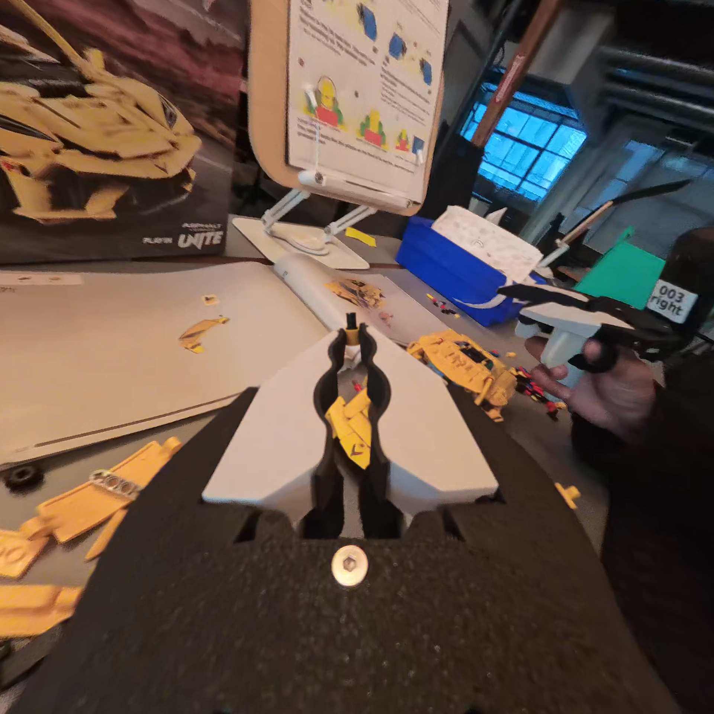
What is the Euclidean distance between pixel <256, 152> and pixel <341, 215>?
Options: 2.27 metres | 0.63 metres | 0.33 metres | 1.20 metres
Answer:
2.27 metres
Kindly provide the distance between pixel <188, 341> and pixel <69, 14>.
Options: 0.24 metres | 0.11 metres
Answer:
0.24 metres
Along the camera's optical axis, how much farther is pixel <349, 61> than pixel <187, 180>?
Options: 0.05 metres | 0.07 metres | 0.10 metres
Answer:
0.05 metres
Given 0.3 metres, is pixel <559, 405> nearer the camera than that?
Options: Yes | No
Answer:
No
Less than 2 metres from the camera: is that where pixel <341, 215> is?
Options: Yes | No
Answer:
No
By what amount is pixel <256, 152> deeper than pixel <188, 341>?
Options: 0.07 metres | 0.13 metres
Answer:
0.07 metres
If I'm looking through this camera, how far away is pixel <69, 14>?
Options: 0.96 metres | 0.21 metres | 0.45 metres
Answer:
0.21 metres
